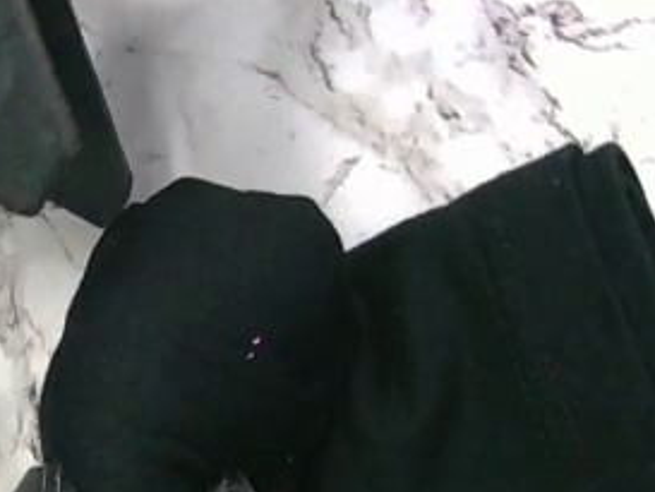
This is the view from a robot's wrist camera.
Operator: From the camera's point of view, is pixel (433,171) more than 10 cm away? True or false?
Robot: True
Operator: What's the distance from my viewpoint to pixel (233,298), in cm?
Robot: About 14.4 cm.
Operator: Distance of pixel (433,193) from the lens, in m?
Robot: The camera is 0.191 m from pixel (433,193).
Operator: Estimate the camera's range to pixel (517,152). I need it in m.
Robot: Pixel (517,152) sits about 0.188 m away.
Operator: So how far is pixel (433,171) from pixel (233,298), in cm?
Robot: Looks like 6.4 cm.
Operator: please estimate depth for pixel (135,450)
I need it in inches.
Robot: I'd say 5.2 in.
